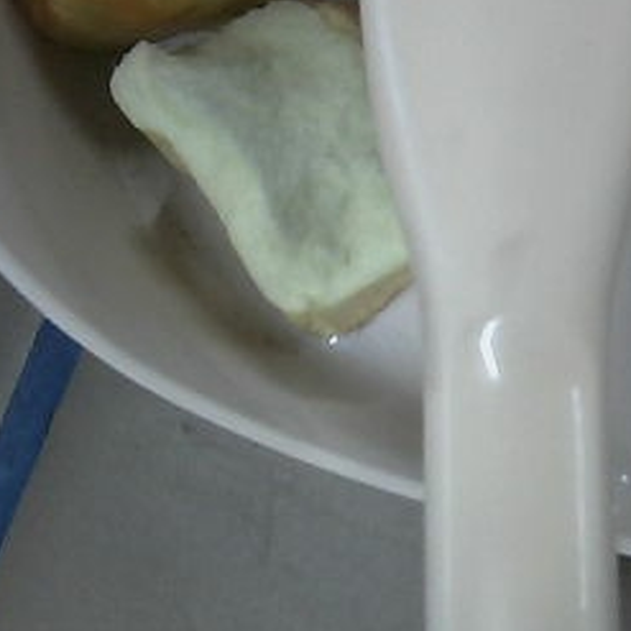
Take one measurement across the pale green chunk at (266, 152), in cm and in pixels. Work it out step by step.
Physical size ≈ 6.0 cm
Endpoints: (225, 27), (329, 340)
Size in pixels = √((329 - 225)² + (340 - 27)²) = 330 px
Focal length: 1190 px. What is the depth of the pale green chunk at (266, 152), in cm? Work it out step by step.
Depth = focal length × physical size / size in pixels = 1190 × 6.0 / 330 = 21.6 cm
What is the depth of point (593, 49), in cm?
14.7
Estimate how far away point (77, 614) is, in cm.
25.7
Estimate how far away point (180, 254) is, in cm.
24.1
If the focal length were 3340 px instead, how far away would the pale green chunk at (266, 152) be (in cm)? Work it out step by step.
Depth = focal length × physical size / size in pixels = 3340 × 6.0 / 330 = 60.7 cm
